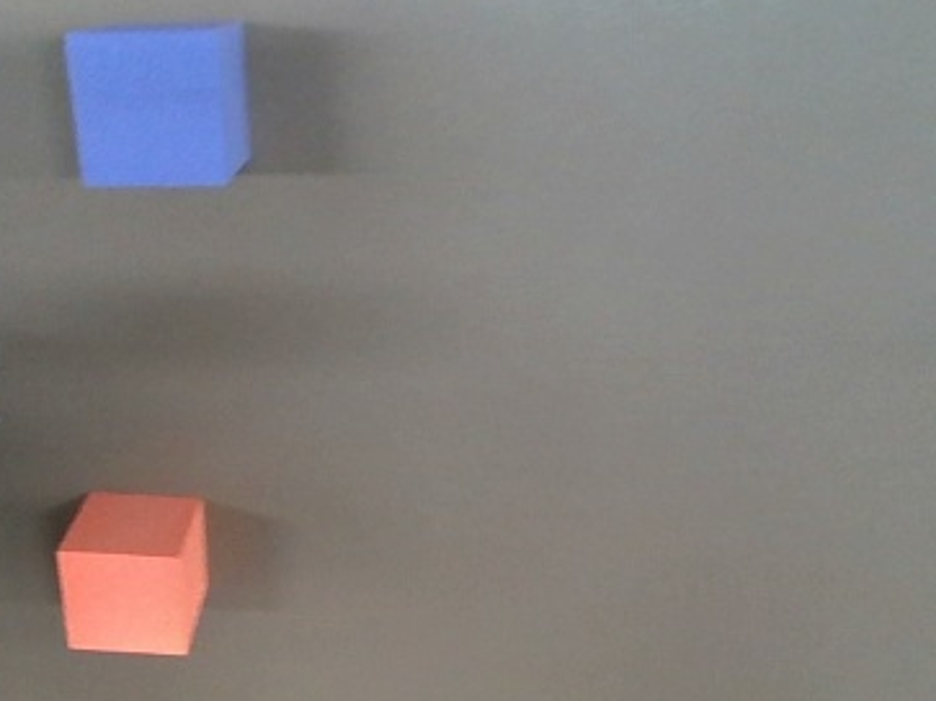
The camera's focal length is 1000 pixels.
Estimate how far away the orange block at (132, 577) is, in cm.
51.9
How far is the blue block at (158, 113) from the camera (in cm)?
38.1
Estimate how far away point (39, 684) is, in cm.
60.2
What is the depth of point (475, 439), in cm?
50.6
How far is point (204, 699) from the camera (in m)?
0.597
